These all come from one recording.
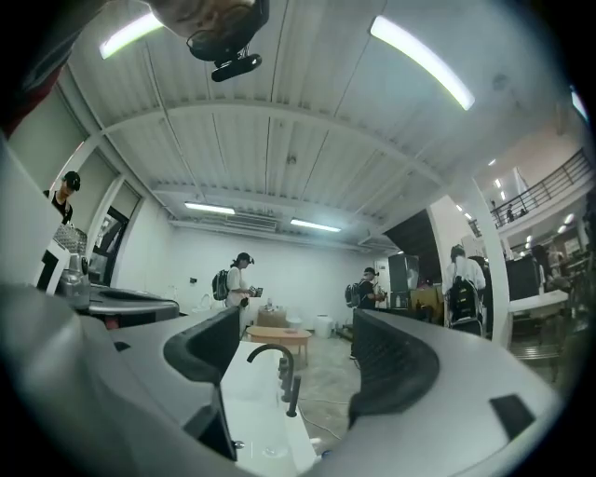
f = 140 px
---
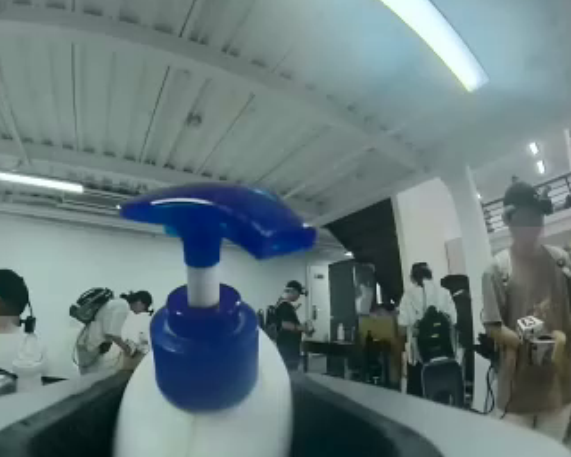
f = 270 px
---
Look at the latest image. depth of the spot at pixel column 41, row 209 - 2.6 m
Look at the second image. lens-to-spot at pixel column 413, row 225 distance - 3.5 m
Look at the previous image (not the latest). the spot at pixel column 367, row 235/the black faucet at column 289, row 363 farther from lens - The spot at pixel column 367, row 235
